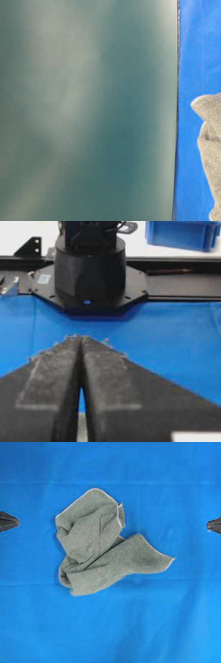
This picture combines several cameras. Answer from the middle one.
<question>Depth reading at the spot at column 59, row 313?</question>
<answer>The spot at column 59, row 313 is at a depth of 75.0 cm.</answer>
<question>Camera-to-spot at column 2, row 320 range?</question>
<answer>Along the camera's viewing axis, the spot at column 2, row 320 is 72.9 cm out.</answer>
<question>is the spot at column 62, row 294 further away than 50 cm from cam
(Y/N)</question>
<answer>Y</answer>
